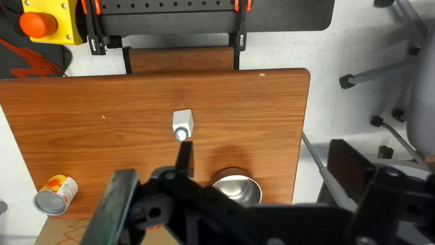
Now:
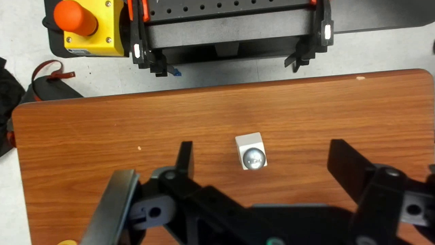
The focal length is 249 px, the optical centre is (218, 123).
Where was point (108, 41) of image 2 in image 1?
[68, 38]
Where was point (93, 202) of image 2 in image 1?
[74, 152]
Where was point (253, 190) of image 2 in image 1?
hidden
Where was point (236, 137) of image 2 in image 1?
[174, 112]
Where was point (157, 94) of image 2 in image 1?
[113, 78]
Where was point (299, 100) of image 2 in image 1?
[219, 88]
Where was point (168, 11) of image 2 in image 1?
[118, 6]
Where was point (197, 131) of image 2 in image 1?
[146, 107]
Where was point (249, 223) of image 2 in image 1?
on the gripper
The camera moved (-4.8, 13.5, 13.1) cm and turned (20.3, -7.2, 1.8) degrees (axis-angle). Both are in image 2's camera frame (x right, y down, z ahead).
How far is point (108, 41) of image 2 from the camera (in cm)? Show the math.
Same point in image 1: (68, 38)
Lens distortion: small
Without the rotation = (68, 38) rotated by (-20.3, 7.2, -1.8) degrees = (113, 135)
Shift in y = 135 - 41 = 94 px
Pixels from centre = 135 - 123 = 12 px
Depth = (focal length * move down - pixels from centre * move ahead) / shift = (249 * 13.5 - 12 * 13.1) / 94 = (3361.5 - 157.2) / 94 = 3204.3 / 94 = 34.1 cm
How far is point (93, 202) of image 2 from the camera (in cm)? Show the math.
Same point in image 1: (74, 152)
Lens distortion: small
Without the rotation = (74, 152) rotated by (-20.3, 7.2, -1.8) degrees = (102, 249)
Shift in y = 249 - 202 = 47 px
Pixels from centre = 249 - 123 = 126 px
Depth = (focal length * move down - pixels from centre * move ahead) / shift = (249 * 13.5 - 126 * 13.1) / 47 = (3361.5 - 1650.6) / 47 = 1710.9 / 47 = 36.4 cm
